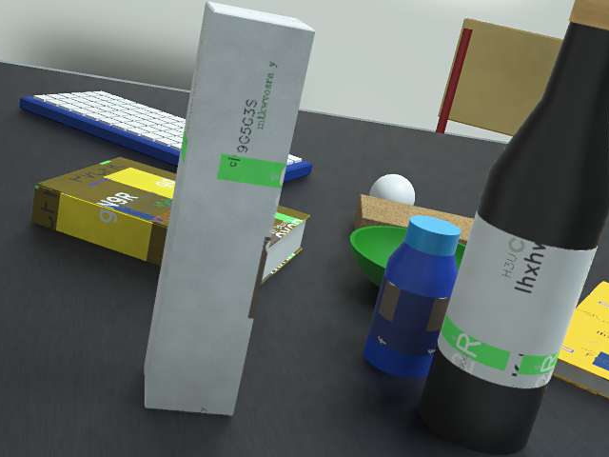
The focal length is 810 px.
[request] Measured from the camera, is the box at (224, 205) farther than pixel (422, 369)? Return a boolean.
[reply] false
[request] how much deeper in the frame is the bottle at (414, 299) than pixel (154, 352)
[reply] 8.4 centimeters
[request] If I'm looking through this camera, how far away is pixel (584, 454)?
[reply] 44.0 centimeters
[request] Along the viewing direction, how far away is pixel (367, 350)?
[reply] 48.8 centimeters
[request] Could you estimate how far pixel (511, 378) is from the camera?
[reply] 40.4 centimeters
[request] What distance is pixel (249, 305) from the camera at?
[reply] 37.8 centimeters
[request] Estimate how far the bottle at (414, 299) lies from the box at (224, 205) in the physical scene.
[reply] 15.1 centimeters
